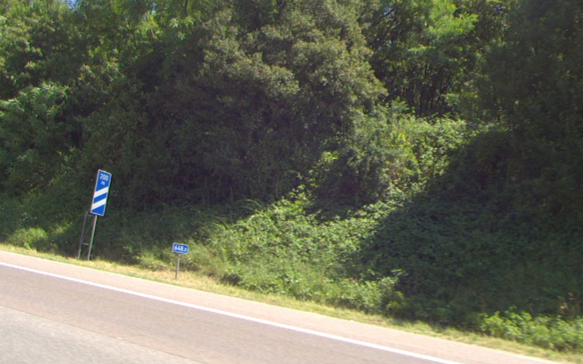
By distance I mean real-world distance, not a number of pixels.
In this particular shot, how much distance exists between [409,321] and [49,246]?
573 inches

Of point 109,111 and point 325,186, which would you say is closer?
point 325,186

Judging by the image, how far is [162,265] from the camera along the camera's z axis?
1978 cm

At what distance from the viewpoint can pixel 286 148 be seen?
23202 mm

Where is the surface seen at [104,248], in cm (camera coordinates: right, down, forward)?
(-715, 244, 2195)

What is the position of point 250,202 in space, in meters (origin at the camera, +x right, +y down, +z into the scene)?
(-1.61, 0.81, 22.74)

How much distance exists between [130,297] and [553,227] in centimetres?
1225

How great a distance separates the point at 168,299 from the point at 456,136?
46.2 feet

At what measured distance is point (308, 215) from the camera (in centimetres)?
2073

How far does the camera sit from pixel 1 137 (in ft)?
91.7

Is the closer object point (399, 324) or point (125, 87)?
point (399, 324)

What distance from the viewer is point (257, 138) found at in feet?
78.1

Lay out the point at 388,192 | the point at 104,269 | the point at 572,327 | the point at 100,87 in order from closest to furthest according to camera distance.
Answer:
1. the point at 572,327
2. the point at 104,269
3. the point at 388,192
4. the point at 100,87

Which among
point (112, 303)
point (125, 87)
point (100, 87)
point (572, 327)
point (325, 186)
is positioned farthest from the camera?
point (100, 87)

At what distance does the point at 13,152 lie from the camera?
1121 inches

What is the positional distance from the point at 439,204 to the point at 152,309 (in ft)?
39.2

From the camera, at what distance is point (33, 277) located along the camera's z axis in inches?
518

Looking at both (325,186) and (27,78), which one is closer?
(325,186)

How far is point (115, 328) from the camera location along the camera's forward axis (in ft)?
26.3

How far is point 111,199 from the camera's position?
84.5ft

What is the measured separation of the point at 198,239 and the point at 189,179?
12.9 feet

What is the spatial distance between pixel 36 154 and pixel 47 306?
21.5 m

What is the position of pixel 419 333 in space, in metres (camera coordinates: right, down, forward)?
(2.73, 3.11, 12.16)
